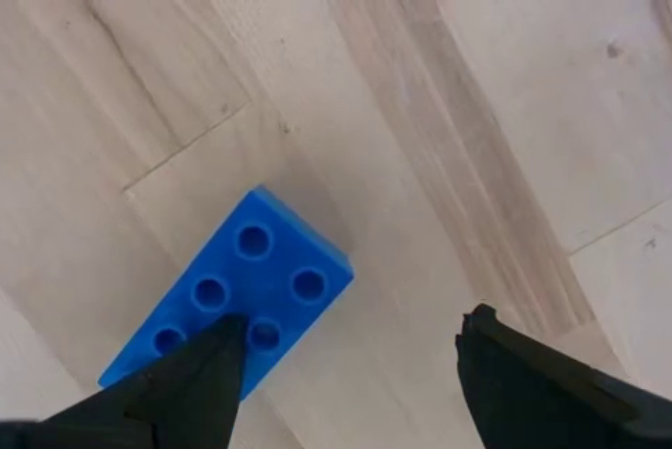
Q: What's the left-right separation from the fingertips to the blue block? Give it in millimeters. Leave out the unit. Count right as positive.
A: -19
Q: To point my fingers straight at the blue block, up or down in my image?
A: up
